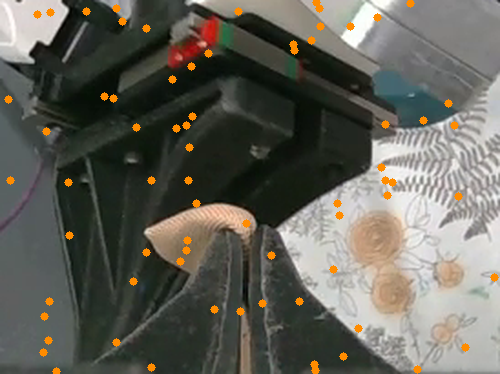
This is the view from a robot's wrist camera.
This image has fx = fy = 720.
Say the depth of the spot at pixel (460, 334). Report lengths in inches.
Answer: 17.5
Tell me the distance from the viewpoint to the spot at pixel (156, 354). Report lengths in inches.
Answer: 3.3
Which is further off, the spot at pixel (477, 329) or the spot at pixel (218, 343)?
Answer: spot at pixel (477, 329)
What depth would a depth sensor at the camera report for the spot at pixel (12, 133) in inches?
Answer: 28.8
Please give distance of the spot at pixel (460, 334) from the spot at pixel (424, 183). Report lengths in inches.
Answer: 4.2
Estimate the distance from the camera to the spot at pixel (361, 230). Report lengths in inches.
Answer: 19.8
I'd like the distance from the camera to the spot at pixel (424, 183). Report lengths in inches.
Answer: 19.5
